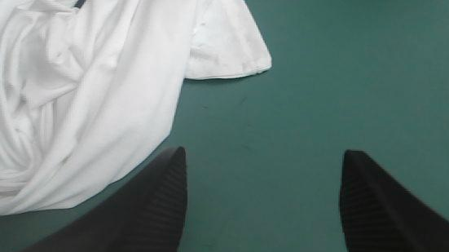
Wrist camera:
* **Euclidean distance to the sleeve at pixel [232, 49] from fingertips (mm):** 281
